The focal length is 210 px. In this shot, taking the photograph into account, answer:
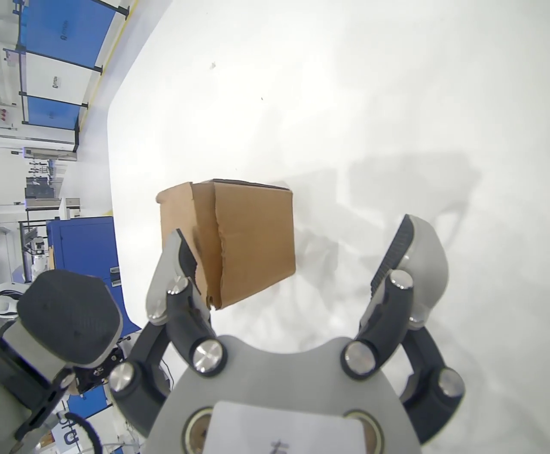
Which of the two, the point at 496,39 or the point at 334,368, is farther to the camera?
the point at 496,39

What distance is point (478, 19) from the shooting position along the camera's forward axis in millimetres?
102

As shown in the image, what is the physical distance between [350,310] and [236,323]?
0.15 metres

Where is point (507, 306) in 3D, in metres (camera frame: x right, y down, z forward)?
(0.122, 0.048, 0.104)

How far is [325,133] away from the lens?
0.536 feet

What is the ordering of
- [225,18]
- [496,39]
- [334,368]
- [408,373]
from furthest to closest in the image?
[225,18], [408,373], [496,39], [334,368]

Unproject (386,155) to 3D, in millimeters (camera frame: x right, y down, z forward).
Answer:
(71, -41, 138)

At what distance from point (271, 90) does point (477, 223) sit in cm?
19.1

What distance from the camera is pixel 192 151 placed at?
28.8 centimetres

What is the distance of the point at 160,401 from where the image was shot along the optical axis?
5.9 centimetres

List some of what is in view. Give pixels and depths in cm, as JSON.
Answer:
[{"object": "carton", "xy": [252, 231], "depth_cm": 14.2}]

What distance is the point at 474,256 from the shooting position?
0.370ft

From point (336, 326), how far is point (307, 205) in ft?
0.33

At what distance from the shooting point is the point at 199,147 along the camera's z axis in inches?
10.83

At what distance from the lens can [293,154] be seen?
183 mm

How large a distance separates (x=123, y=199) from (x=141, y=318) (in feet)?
0.95

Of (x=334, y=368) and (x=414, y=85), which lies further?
(x=414, y=85)

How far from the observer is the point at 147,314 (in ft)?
0.25
